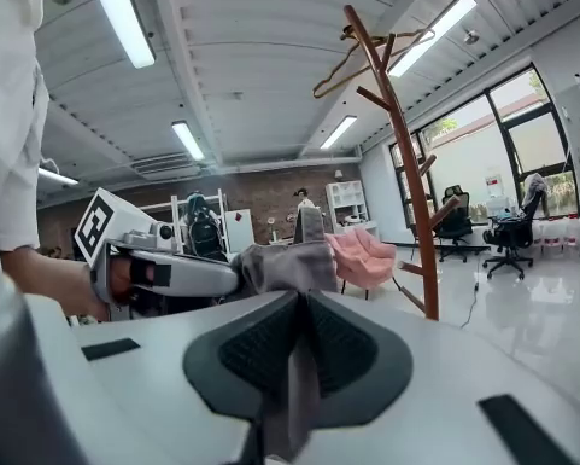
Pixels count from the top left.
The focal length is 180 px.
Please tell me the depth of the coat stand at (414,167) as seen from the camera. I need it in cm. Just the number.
32.8
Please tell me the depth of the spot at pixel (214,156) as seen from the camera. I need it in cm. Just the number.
375.1
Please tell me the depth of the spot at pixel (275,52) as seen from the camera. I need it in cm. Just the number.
144.5
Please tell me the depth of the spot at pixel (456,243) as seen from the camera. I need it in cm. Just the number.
231.5
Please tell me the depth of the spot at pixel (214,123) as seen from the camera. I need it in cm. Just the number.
270.2
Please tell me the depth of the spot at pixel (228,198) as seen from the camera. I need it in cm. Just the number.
429.7
